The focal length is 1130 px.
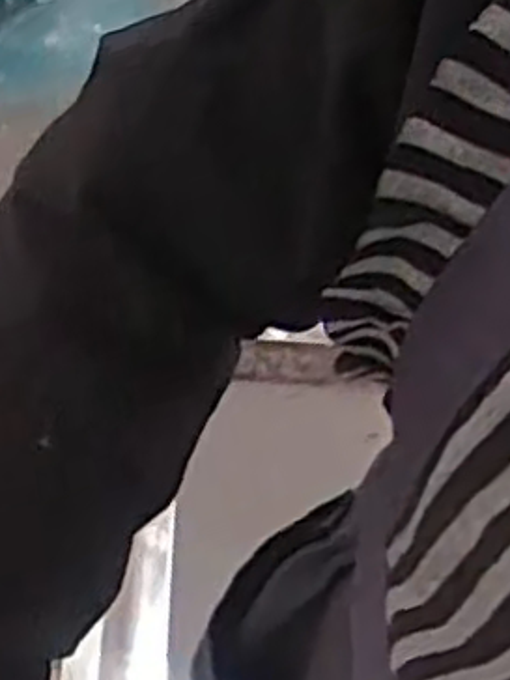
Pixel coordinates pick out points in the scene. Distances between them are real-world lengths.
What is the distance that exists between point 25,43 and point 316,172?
39.84 inches

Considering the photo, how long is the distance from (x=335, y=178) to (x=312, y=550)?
152 millimetres

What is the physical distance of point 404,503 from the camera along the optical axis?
0.348 m

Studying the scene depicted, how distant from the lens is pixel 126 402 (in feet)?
1.377

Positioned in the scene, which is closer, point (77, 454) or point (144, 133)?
point (144, 133)

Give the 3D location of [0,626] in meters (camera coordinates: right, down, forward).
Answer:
(-0.094, 0.104, 0.427)

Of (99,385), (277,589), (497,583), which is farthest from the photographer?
(277,589)

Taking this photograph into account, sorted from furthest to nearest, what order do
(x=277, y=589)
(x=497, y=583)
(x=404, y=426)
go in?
1. (x=277, y=589)
2. (x=404, y=426)
3. (x=497, y=583)

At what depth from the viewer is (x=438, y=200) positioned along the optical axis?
0.963 feet

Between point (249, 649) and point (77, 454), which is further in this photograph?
point (249, 649)

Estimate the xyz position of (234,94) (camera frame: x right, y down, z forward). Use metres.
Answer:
(-0.006, -0.079, 0.358)

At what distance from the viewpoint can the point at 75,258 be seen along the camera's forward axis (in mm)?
386

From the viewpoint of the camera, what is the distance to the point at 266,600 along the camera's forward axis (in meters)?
0.467

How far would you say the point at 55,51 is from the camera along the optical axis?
1.231 metres

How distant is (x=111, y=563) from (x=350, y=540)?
0.095 meters

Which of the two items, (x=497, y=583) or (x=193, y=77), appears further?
(x=193, y=77)

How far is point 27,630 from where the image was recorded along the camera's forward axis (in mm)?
432

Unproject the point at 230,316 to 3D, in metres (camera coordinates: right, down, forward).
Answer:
(-0.009, -0.009, 0.403)

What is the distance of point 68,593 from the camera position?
0.437m

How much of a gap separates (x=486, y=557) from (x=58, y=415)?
0.560 ft

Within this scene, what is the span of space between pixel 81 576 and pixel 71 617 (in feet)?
0.054

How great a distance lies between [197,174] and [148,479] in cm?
12.9

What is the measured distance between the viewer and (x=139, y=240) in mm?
384
